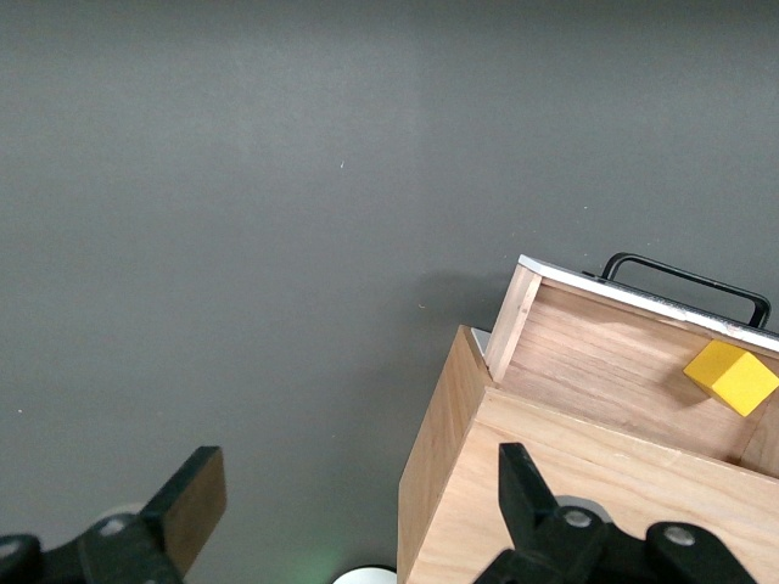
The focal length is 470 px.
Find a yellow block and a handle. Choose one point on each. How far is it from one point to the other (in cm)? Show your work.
Yellow block: at (726, 370), depth ≈ 43.9 cm
Handle: at (761, 303), depth ≈ 47.6 cm
Gap across the image ≈ 8.8 cm
Depth gap = 47.6 - 43.9 = 3.7 cm
Straight-line distance = √(gap across the image² + depth gap²) = √(8.8² + 3.7²) = 9.5 cm
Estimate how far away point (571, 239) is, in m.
0.598
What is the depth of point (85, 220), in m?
0.610
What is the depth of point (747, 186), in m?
0.575
